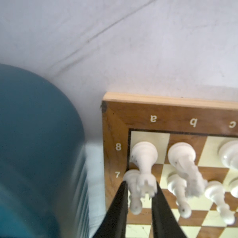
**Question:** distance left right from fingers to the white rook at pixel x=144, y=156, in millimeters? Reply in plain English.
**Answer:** My estimate is 5 mm to the right.

